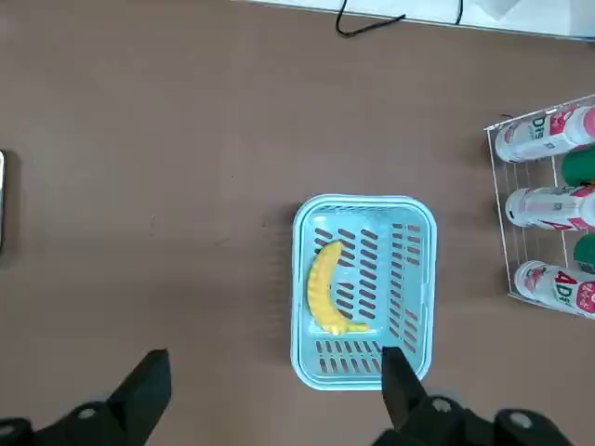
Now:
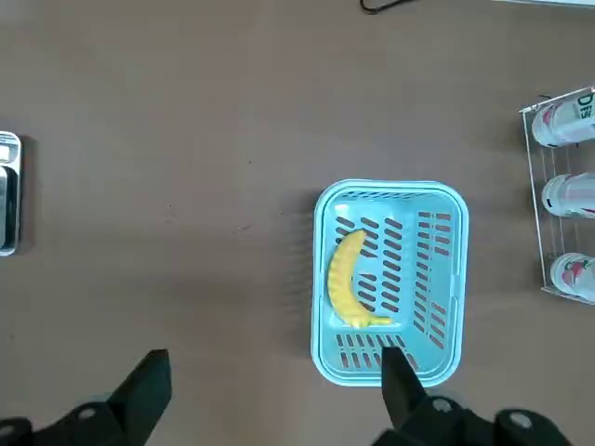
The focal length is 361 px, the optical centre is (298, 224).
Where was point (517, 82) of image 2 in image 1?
[481, 103]
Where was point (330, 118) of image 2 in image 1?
[309, 135]
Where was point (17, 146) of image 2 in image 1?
[1, 160]
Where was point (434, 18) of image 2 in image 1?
[405, 43]
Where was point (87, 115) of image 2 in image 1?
[72, 130]
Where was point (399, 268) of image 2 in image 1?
[375, 277]
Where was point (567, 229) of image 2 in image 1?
[529, 238]
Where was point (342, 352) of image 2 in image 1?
[321, 358]
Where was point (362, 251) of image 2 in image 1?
[339, 261]
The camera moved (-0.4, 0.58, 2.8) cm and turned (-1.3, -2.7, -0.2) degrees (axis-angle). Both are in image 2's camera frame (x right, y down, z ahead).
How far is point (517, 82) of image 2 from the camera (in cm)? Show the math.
Match in image 1: (481, 103)
Lens distortion: small
With the camera's turn undone = (481, 103) rotated by (1.3, 2.7, 0.2) degrees = (505, 91)
Parallax in x = 505 − 517 = -12 px
Pixels from centre = 505 − 298 = 207 px
Depth = (focal length × move right − pixels from centre × move ahead) / parallax = (361 × (-0.4) − 207 × 2.8) / (-12) = (-144.4 − 579.6) / (-12) = -724 / (-12) = 60.3 cm
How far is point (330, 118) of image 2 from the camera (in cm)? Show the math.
Match in image 1: (309, 135)
Lens distortion: small
With the camera's turn undone = (309, 135) rotated by (1.3, 2.7, 0.2) degrees = (327, 126)
Parallax in y = 126 − 118 = 8 px, too small to triangulate
Depth by eye ≈ 60.5 cm
